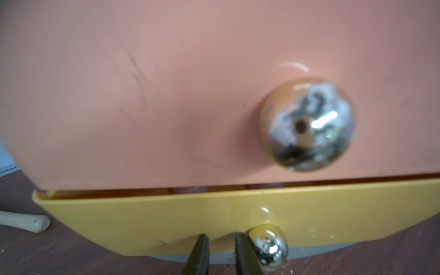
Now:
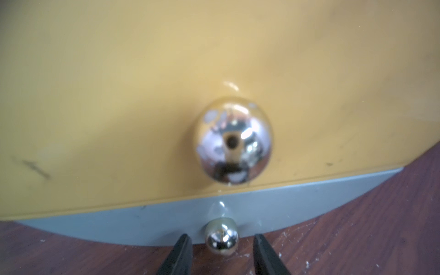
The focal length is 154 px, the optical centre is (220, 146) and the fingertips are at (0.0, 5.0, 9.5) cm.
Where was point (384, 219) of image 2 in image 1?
[378, 248]
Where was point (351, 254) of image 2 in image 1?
[347, 274]
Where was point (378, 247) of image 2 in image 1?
[369, 271]
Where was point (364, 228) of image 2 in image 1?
[360, 255]
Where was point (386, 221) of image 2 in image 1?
[379, 250]
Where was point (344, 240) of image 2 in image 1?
[343, 264]
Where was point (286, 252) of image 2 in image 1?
[296, 270]
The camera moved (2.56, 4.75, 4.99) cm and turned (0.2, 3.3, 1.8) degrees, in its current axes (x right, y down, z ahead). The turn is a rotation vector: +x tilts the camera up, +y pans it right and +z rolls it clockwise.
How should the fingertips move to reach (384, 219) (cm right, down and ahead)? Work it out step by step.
Same point in image 1: (378, 248)
Lens distortion: small
With the camera's turn undone = (378, 248) rotated by (-0.2, -3.3, -1.8) degrees = (364, 239)
Parallax in x = 364 - 384 = -20 px
Pixels from centre = 364 - 220 = 144 px
Depth = (focal length * move right - pixels from centre * move ahead) / parallax = (154 * 2.56 - 144 * 4.99) / (-20) = (394.24 - 718.56) / (-20) = -324.32 / (-20) = 16.2 cm
Right of the camera: about 17.4 cm
Down from the camera: about 7.1 cm
From the fingertips = (right, down, depth) - fingertips = (17.4, 7.1, 16.2) - (0.0, 5.0, 9.5) = (17.4, 2.1, 6.7) cm
Between the fingers? no
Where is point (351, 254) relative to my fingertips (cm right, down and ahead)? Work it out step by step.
Same point in image 1: (347, 274)
Lens distortion: small
With the camera's turn undone = (347, 274) rotated by (-0.2, -3.3, -1.8) degrees = (337, 265)
Parallax in x = 337 - 351 = -14 px
Pixels from centre = 337 - 220 = 117 px
Depth = (focal length * move right - pixels from centre * move ahead) / parallax = (154 * 2.56 - 117 * 4.99) / (-14) = (394.24 - 583.83) / (-14) = -189.59 / (-14) = 13.5 cm
Right of the camera: about 11.5 cm
Down from the camera: about 8.8 cm
From the fingertips = (right, down, depth) - fingertips = (11.5, 8.8, 13.5) - (0.0, 5.0, 9.5) = (11.5, 3.8, 4.0) cm
Between the fingers? no
